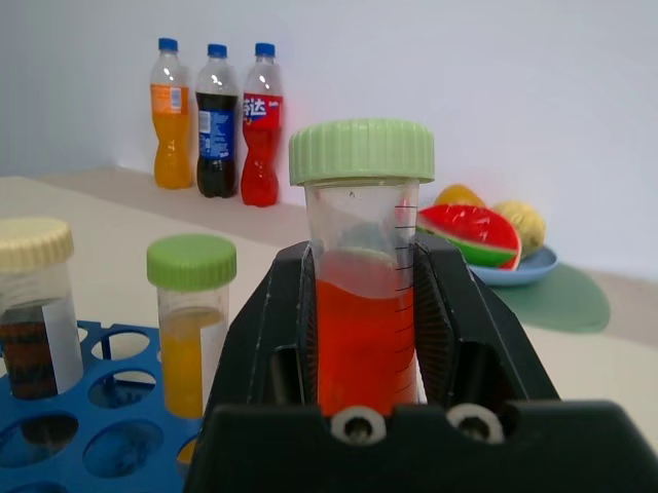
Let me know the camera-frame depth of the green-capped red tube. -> 9.0 cm
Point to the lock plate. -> Not visible
